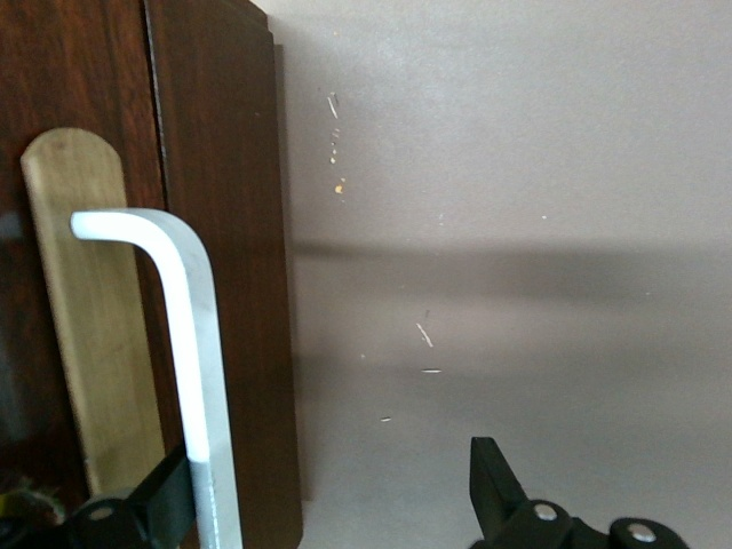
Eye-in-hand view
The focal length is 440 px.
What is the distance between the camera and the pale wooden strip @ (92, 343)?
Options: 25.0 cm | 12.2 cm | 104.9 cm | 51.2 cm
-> 12.2 cm
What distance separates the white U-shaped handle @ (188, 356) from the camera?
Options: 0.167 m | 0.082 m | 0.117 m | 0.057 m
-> 0.117 m
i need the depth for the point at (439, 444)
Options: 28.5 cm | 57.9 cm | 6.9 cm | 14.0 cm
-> 28.5 cm
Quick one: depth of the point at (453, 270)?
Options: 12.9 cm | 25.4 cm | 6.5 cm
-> 25.4 cm
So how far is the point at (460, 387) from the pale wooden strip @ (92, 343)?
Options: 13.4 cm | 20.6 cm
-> 20.6 cm
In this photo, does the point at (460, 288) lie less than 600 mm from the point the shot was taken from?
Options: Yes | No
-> Yes
